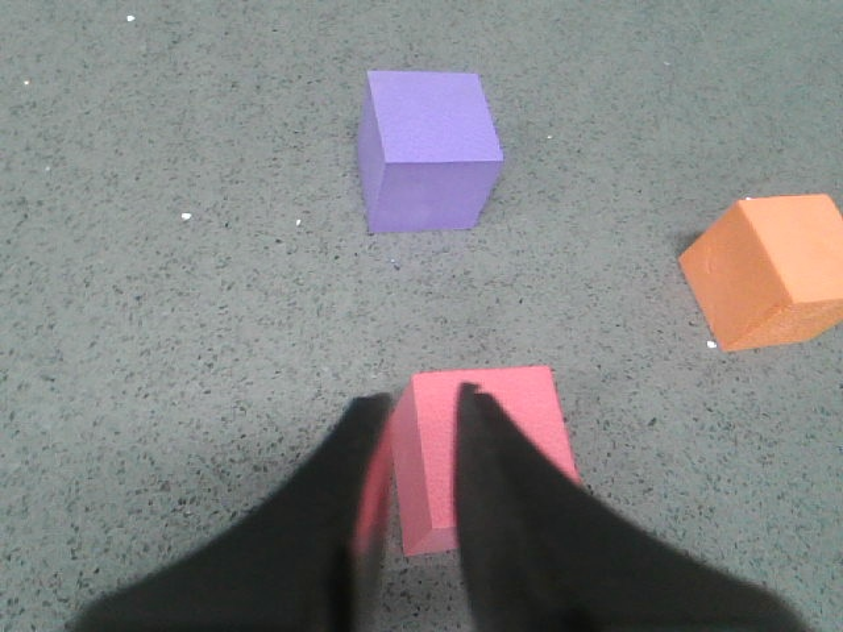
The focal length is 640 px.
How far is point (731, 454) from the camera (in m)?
0.33
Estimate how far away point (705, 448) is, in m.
0.33
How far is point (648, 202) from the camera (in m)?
0.41
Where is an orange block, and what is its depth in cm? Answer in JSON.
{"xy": [761, 270], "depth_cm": 32.4}
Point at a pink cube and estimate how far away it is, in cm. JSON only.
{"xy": [524, 391], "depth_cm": 25.8}
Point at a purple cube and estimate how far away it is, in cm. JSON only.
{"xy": [428, 148], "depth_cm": 31.4}
